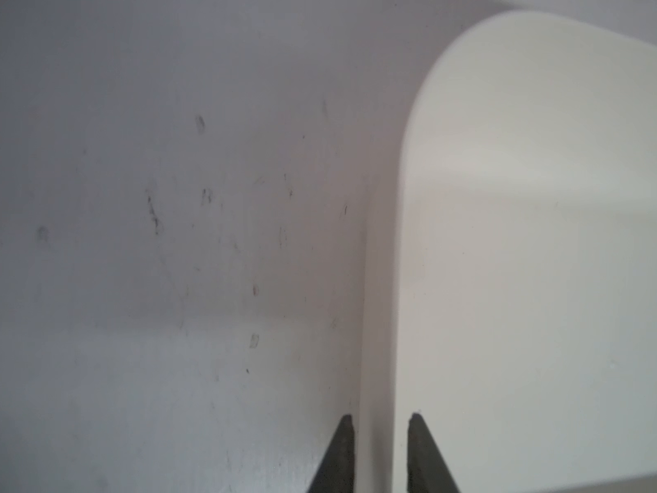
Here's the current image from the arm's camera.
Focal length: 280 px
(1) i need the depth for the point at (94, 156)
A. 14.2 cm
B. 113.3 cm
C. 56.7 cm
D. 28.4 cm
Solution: A
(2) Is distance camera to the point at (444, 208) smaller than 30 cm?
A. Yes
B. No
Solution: A
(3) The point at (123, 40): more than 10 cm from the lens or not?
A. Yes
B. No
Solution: A
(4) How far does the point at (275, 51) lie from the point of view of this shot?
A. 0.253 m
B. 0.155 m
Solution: B
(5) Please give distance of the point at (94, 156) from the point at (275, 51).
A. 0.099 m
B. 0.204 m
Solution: A
